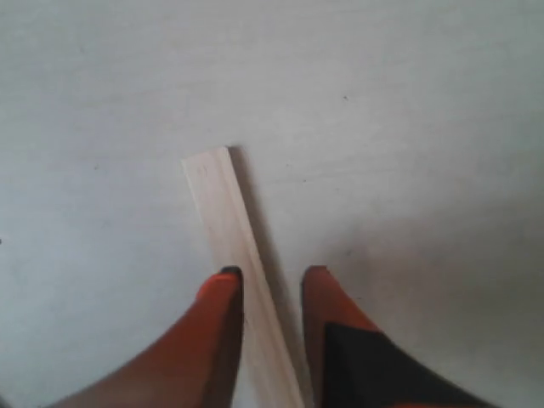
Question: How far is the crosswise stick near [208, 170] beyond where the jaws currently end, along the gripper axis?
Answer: 4.9 centimetres

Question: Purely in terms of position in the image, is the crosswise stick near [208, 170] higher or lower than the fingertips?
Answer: higher

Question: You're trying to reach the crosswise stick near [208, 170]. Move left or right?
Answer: left

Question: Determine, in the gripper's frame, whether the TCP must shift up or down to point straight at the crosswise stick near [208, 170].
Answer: up

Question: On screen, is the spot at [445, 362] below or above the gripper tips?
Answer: below

